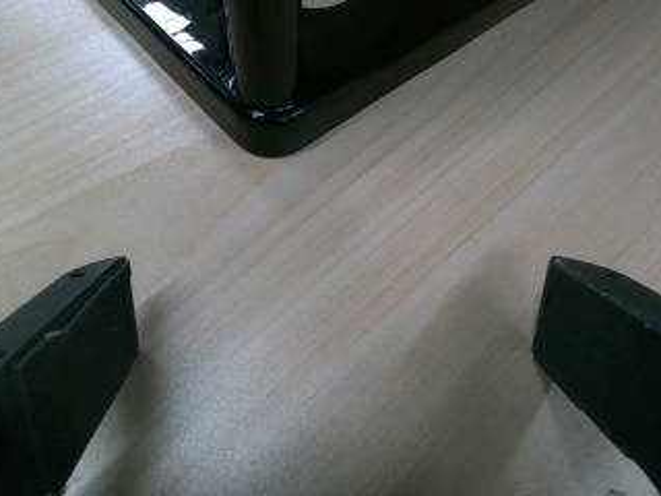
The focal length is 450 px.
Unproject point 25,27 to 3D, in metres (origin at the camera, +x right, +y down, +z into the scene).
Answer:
(-0.101, -0.073, 0.139)

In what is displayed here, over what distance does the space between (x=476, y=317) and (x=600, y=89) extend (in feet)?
0.293

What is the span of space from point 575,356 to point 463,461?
31 millimetres

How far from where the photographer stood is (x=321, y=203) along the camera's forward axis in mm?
117

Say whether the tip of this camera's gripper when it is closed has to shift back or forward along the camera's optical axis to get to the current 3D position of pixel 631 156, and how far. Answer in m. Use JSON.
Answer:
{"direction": "forward", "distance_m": 0.019}

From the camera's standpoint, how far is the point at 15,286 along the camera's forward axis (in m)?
0.100

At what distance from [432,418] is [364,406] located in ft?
0.047

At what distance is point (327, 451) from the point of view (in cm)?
9.0

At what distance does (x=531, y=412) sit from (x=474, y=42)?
11.4 centimetres

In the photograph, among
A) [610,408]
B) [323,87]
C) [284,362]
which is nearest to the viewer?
[610,408]

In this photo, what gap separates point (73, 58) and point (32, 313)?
4.22 inches

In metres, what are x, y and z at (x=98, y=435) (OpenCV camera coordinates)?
(-0.048, 0.038, 0.087)

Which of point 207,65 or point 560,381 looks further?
point 207,65

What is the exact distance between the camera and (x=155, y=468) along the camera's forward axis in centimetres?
8.6

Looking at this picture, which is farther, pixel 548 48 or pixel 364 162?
pixel 548 48

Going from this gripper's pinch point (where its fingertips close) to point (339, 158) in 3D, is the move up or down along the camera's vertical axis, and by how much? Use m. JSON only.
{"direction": "up", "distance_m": 0.032}

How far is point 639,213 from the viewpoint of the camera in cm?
12.4

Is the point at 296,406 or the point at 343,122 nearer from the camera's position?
the point at 296,406

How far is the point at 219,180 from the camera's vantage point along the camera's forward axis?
0.385ft

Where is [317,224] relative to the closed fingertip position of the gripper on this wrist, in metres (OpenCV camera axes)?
(-0.003, -0.014, 0.000)

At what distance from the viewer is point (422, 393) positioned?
3.83 inches

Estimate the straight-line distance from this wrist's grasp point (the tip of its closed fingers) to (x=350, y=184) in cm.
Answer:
2.6

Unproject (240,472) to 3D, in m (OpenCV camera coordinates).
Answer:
(-0.018, 0.044, 0.087)

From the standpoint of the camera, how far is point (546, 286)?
87 millimetres

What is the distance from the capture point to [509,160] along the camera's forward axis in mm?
129

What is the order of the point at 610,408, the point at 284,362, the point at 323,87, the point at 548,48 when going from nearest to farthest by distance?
the point at 610,408 < the point at 284,362 < the point at 323,87 < the point at 548,48
